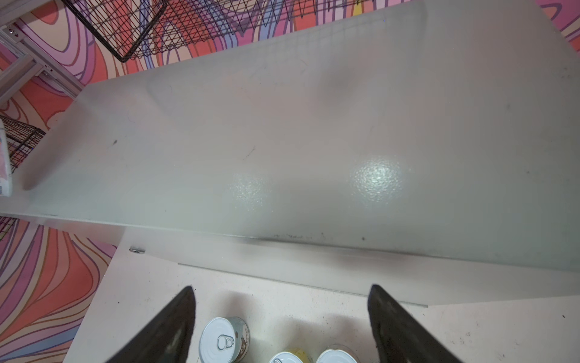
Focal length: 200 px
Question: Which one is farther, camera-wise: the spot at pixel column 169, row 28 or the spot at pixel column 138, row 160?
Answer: the spot at pixel column 169, row 28

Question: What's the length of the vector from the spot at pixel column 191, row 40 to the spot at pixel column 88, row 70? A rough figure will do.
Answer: 330 mm

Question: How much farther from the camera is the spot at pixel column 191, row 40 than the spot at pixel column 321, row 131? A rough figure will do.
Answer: 291 mm

